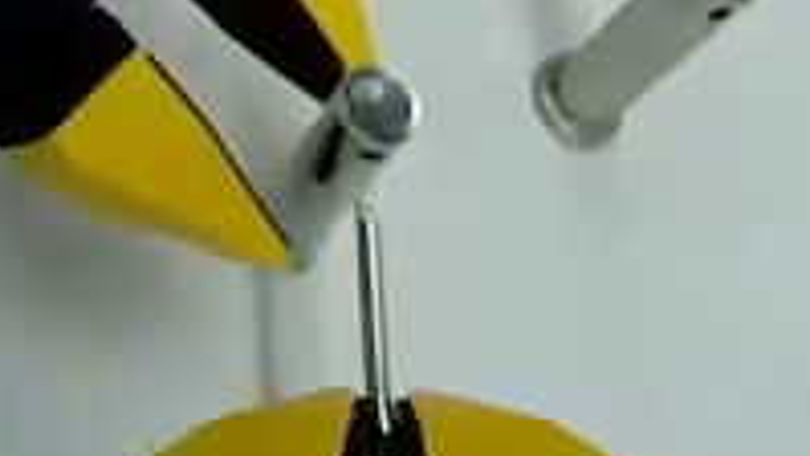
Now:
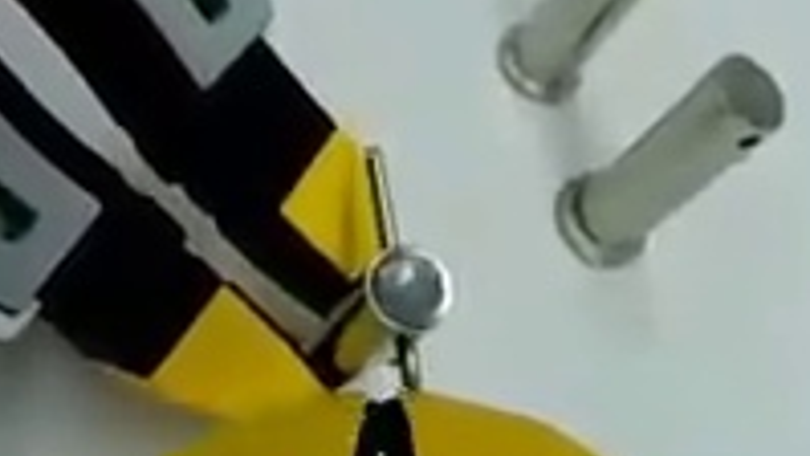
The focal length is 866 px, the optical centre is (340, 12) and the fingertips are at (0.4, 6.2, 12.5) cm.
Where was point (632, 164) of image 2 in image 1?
[607, 41]
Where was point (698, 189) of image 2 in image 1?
[671, 65]
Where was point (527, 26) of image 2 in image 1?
out of view
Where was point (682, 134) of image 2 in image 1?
[655, 9]
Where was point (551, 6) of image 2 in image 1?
out of view
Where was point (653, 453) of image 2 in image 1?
[622, 332]
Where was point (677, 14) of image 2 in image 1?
out of view
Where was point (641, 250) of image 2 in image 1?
[615, 131]
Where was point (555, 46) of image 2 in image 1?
out of view
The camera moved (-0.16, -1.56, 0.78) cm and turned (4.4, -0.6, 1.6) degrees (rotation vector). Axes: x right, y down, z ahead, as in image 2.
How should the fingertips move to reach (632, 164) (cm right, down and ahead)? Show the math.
Same point in image 1: (607, 41)
Lens distortion: too large to triangulate
Depth by eye ≈ 18.9 cm
Right of the camera ≈ 6.7 cm
Down from the camera ≈ 3.5 cm
Offset = (right, down, depth) − fingertips = (6.7, 3.5, 18.9) − (0.4, 6.2, 12.5) = (6.3, -2.7, 6.4) cm
Between the fingers? no
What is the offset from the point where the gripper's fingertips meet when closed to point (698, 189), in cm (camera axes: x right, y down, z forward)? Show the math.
Same point in image 1: (671, 65)
Lens distortion: too large to triangulate
Depth by eye ≈ 17.8 cm
Right of the camera ≈ 7.9 cm
Down from the camera ≈ 3.9 cm
Offset = (right, down, depth) − fingertips = (7.9, 3.9, 17.8) − (0.4, 6.2, 12.5) = (7.5, -2.3, 5.3) cm
Between the fingers? no
